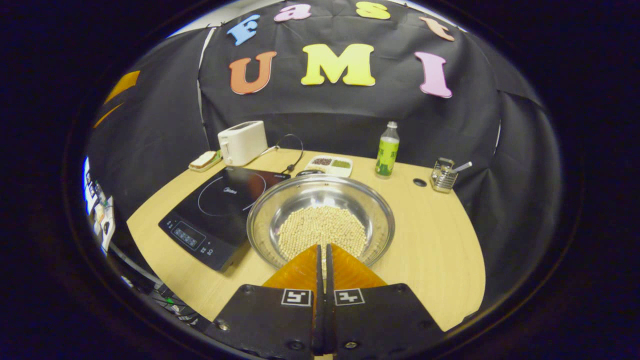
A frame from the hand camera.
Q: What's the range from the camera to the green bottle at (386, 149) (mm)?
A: It's 469 mm away.
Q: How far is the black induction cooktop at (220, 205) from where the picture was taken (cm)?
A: Estimated at 32.5 cm.
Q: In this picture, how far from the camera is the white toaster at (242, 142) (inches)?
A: 21.1 in from the camera.
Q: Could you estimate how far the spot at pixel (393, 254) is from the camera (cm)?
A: About 28.3 cm.
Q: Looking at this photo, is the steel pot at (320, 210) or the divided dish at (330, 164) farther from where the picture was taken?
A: I'd go with the divided dish.
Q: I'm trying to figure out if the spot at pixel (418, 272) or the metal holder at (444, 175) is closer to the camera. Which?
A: The spot at pixel (418, 272) is closer.
